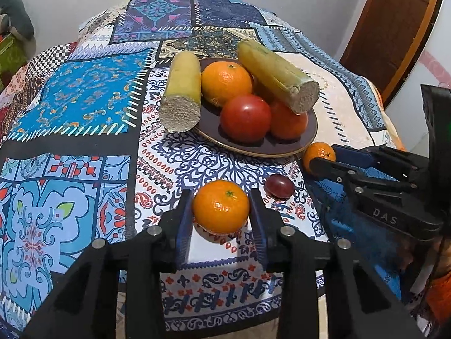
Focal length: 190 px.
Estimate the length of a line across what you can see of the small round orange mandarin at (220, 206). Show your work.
Actual span ~ 3.3 cm
Edges: (220, 179), (220, 236)
Span in the image = 236 - 179 = 57 px
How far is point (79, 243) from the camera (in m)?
0.099
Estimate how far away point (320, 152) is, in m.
0.180
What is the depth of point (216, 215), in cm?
9.9
